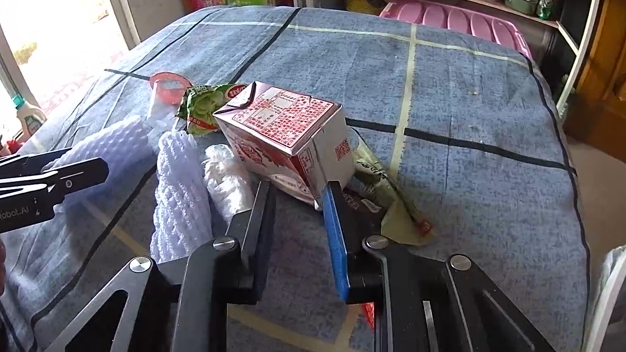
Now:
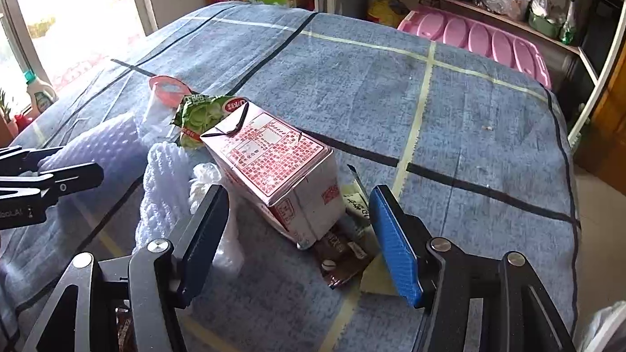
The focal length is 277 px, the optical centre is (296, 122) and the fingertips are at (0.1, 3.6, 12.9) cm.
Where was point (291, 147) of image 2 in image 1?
[303, 107]
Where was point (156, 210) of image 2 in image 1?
[174, 190]
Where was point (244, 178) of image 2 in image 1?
[264, 138]
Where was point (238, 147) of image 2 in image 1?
[253, 115]
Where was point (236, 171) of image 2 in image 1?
[255, 133]
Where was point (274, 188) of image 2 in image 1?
[294, 140]
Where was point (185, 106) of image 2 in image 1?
[189, 97]
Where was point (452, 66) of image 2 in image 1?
[434, 43]
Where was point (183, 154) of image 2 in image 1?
[192, 140]
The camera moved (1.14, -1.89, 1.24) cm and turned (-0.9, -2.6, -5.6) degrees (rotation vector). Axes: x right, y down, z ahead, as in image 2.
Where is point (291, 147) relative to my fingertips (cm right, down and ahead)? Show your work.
In image 1: (303, 107)
Lens distortion: small
Corrected for the turn = (303, 107) rotated by (0.9, 2.6, 5.6) degrees = (317, 104)
Parallax in y = 104 - 147 = -43 px
Pixels from centre = 104 - 122 = -18 px
Depth = (focal length * move down - pixels from centre * move ahead) / parallax = (277 * (-1.89) - (-18) * 1.24) / (-43) = (-523.53 - (-22.32)) / (-43) = -501.21 / (-43) = 11.7 cm
Right of the camera = (x - centre x) * depth / focal length = (291 - 296) * 11.7 / 277 = -0.2 cm
Down from the camera = (y - centre y) * depth / focal length = (147 - 122) * 11.7 / 277 = 1.1 cm
From the fingertips = (right, down, depth) - fingertips = (-0.2, 1.1, 11.7) - (0.1, 3.6, 12.9) = (-0.3, -2.5, -1.2) cm
Is that point where the fingertips would close? no
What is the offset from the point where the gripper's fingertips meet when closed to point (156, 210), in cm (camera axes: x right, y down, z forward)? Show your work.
In image 1: (174, 190)
Lens distortion: too large to triangulate
Estimated depth ~ 13.6 cm
Right of the camera ~ -7.9 cm
Down from the camera ~ 4.9 cm
From the fingertips = (right, down, depth) - fingertips = (-7.9, 4.9, 13.6) - (0.1, 3.6, 12.9) = (-8.0, 1.3, 0.7) cm
Is that point where the fingertips would close? no
